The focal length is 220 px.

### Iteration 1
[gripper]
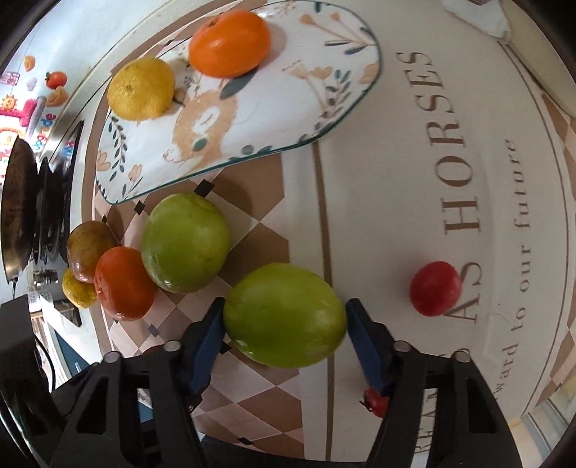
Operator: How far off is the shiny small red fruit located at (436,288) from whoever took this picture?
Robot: Roughly 91 millimetres from the viewpoint.
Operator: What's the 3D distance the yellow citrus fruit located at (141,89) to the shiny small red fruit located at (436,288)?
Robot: roughly 231 millimetres

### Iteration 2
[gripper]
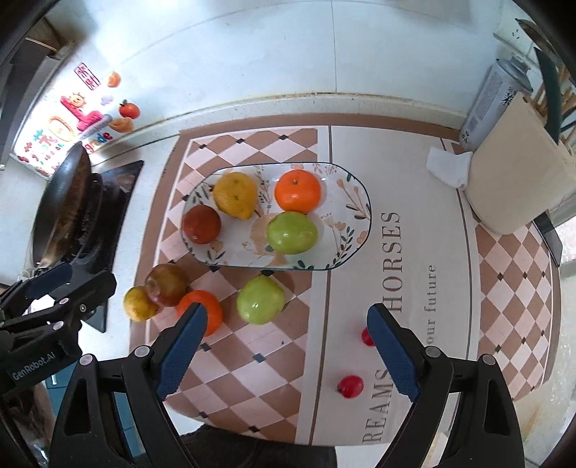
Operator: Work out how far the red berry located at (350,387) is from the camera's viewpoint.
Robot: 222 millimetres, roughly.
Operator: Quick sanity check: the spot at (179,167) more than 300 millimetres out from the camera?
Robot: Yes
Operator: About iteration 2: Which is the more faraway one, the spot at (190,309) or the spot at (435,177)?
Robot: The spot at (435,177) is further.
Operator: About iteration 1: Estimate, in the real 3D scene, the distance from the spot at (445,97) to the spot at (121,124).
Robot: Approximately 303 millimetres.
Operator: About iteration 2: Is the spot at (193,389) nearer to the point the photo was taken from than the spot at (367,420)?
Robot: No
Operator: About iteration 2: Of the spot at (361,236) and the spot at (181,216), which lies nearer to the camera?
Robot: The nearer one is the spot at (361,236).
